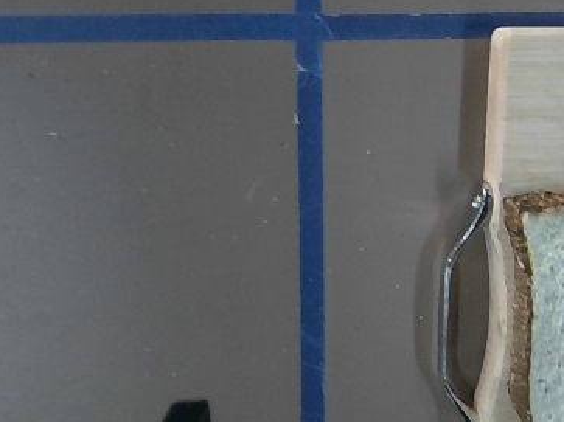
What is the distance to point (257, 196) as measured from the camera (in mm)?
286

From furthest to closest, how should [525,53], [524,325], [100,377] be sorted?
[100,377] > [524,325] > [525,53]

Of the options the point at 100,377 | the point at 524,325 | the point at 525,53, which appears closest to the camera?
the point at 525,53

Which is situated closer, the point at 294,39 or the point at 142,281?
the point at 294,39

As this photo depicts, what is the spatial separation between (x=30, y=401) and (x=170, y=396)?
0.054m

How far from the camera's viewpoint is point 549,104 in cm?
26.6

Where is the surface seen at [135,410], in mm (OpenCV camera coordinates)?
(-58, 80, 309)

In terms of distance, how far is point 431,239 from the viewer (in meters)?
0.294

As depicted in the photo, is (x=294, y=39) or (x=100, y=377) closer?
(x=294, y=39)

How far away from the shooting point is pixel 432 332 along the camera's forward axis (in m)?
0.305

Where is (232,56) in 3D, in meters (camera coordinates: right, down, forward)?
(-0.019, -0.058, 0.271)

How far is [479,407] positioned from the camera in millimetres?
307

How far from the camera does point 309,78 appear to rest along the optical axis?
274mm

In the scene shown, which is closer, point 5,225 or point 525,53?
point 525,53

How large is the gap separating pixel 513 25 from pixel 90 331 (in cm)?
20.6

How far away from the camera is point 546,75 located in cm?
26.3

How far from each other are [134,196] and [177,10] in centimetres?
7.3

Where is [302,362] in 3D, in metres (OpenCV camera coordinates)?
(0.009, 0.063, 0.306)

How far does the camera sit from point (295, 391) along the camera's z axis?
0.310 m

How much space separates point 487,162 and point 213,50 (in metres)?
0.114

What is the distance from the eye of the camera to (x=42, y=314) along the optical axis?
296 mm

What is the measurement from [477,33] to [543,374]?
140 mm

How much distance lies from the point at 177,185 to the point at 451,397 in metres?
0.145
